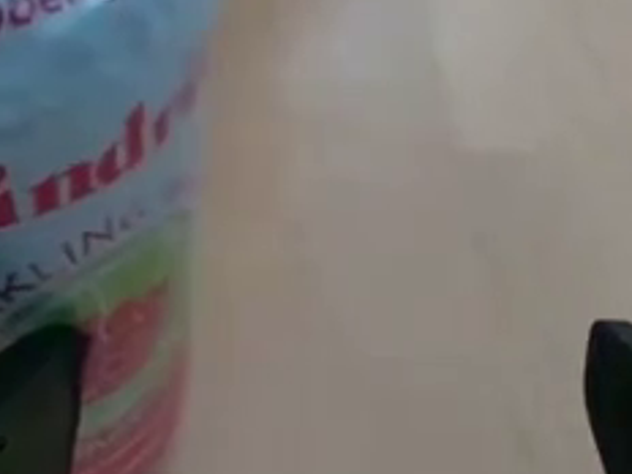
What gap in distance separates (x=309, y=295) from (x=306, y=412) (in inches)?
1.11

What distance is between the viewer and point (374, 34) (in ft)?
0.837

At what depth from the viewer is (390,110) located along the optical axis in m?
0.236

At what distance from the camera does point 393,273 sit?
20.2 centimetres

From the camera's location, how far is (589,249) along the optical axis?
21.4 centimetres

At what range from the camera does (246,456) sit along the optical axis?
0.169m

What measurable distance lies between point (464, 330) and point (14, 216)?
0.127 m

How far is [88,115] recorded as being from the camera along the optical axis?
0.082 m

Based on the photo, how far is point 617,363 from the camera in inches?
4.00

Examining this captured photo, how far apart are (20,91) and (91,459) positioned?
0.074m

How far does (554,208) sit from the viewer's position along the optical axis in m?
0.221

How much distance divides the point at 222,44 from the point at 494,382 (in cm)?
11.8

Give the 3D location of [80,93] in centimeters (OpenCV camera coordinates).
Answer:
(-2.2, -1.3, 8.0)

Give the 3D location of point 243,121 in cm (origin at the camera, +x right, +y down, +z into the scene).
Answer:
(-1.9, -3.0, 22.6)

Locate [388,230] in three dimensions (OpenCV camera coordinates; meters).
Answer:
(0.016, -0.002, 0.210)

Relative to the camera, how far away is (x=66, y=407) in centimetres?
9.7

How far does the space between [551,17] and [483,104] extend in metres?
0.048

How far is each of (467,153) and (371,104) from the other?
0.028m
